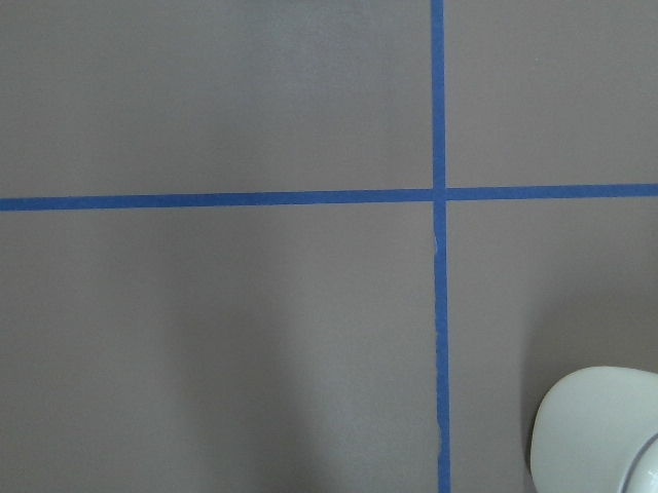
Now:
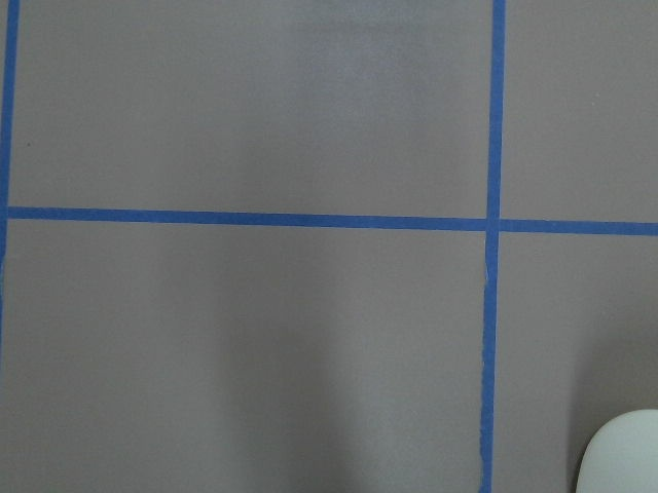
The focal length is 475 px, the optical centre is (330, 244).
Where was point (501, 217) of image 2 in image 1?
[447, 186]
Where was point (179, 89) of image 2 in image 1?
[109, 67]
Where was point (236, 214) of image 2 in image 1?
[179, 196]
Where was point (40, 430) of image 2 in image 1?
out of view
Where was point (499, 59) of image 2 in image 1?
[439, 25]
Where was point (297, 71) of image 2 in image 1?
[233, 44]
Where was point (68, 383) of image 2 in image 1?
[12, 382]
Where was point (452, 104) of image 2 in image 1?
[394, 73]
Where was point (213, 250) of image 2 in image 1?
[156, 234]
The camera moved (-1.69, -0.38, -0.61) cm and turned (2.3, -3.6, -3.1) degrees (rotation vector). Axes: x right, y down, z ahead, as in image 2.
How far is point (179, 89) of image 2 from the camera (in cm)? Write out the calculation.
In image 1: (109, 67)
Lens distortion: small
With the camera's turn undone = (109, 67) rotated by (-2.3, 3.6, 3.1) degrees = (156, 82)
Parallax in x = 156 - 179 = -23 px
Pixels from centre = 156 - 330 = -174 px
Depth = (focal length · move right - pixels from centre · move ahead) / parallax = (475 · (-1.69) - (-174) · (-0.61)) / (-23) = (-802.75 - 106.14) / (-23) = -908.89 / (-23) = 39.5 cm
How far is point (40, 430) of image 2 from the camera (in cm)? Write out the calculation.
In image 1: out of view, so can't triangulate
Depth ≈ 39.2 cm
